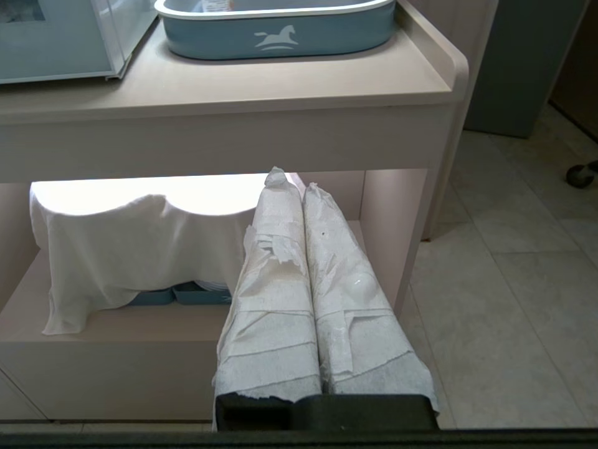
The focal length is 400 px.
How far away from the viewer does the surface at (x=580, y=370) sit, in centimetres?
Roughly 120.1 cm.
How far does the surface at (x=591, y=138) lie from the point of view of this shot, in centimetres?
Depth: 203.3 cm.
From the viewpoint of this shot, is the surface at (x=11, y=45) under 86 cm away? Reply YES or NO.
YES
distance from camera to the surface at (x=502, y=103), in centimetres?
Approximately 199.0 cm.
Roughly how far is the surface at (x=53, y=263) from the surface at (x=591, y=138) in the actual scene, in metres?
It comes to 2.314 m.
